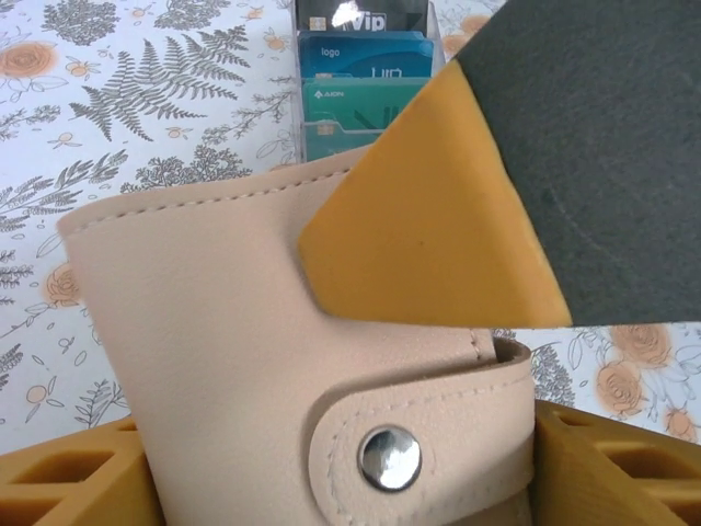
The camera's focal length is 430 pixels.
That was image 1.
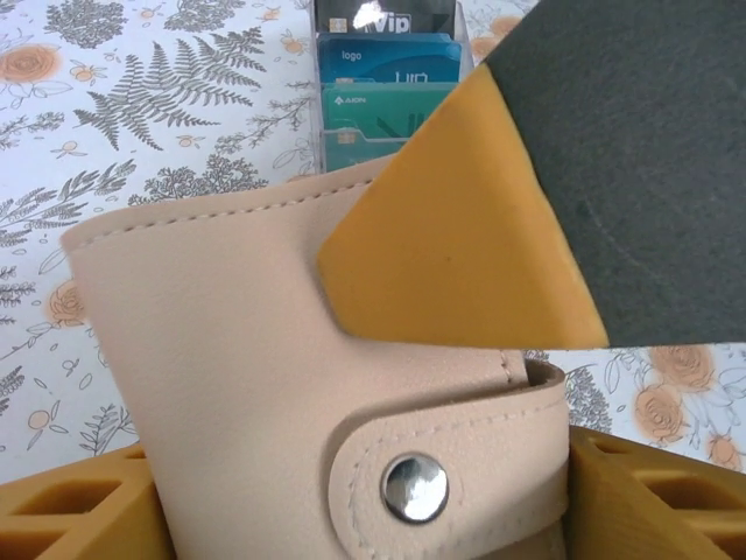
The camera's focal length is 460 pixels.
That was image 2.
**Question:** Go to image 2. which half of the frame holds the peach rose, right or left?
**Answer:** right

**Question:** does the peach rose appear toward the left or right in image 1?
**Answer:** right

